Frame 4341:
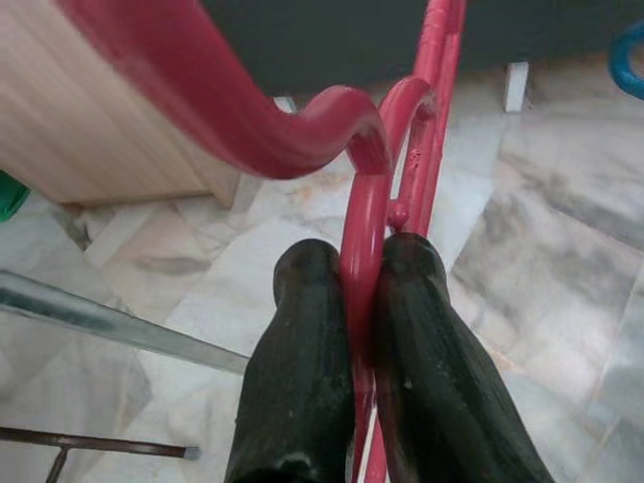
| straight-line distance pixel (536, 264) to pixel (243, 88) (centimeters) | 85.1 |
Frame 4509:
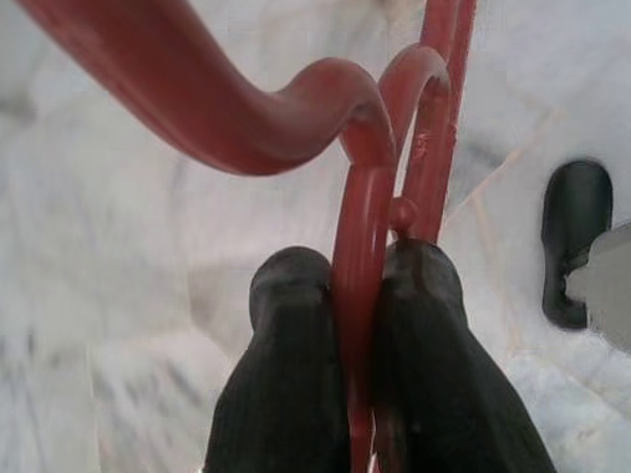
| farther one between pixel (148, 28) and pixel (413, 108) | pixel (413, 108) |
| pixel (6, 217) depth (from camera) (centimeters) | 83.2 |
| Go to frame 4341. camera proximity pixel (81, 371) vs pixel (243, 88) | pixel (243, 88) |
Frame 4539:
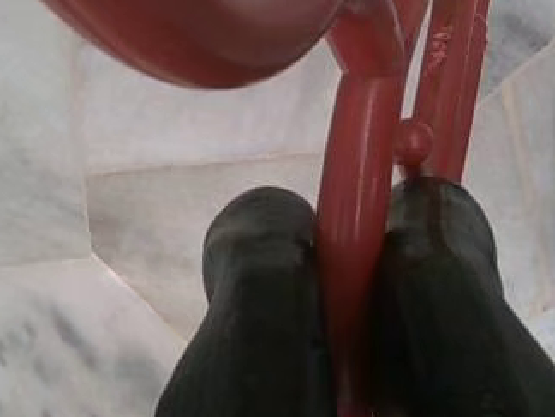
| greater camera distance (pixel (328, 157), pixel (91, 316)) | pixel (91, 316) |
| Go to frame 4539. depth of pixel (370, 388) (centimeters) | 7.7 |
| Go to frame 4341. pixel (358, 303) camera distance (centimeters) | 7.8 |
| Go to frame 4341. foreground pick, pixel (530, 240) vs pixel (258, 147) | pixel (258, 147) |
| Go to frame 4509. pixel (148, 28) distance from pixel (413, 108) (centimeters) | 5.6 |
